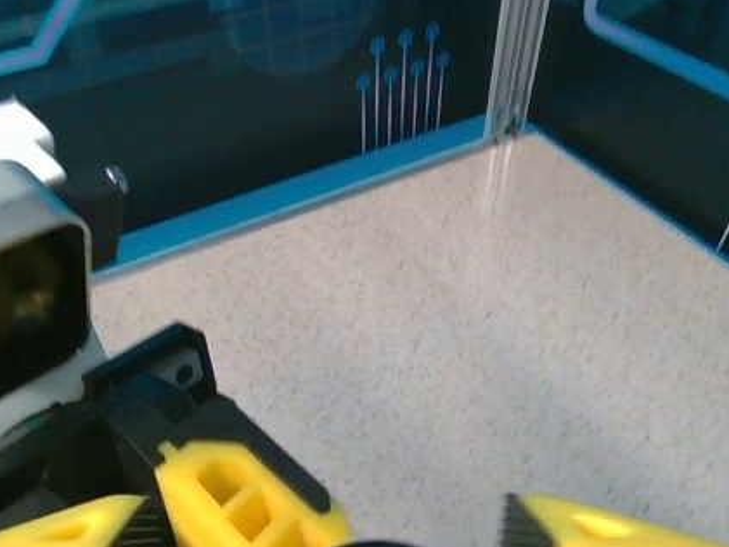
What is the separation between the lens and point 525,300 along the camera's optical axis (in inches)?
25.75

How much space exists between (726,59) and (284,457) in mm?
658

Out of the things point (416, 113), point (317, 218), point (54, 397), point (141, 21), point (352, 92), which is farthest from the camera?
point (416, 113)

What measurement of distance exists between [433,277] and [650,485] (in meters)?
0.265

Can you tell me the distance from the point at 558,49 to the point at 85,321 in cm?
80.0

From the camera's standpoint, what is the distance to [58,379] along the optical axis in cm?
16.4

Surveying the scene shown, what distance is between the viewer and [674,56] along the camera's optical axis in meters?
0.697

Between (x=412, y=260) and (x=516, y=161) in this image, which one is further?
(x=516, y=161)

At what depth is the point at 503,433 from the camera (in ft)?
1.783

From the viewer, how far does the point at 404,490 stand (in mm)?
505

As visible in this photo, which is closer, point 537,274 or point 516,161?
point 537,274

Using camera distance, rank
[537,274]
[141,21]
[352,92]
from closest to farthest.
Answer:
[141,21]
[537,274]
[352,92]

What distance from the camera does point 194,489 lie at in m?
0.142

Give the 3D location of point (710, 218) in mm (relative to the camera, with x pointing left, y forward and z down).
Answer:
(-358, 725, -56)

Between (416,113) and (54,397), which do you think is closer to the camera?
(54,397)

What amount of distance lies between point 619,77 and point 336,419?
0.499 metres

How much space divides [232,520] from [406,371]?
17.92 inches

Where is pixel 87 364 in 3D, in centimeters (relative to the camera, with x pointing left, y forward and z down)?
(7.2, 17.1, 2.4)

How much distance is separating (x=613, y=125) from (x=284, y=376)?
48.7 cm

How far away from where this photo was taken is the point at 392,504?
1.630 ft

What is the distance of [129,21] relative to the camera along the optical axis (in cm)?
60.5

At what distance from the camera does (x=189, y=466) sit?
0.478 feet

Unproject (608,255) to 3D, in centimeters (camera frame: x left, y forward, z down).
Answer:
(-24.6, 70.2, -1.8)
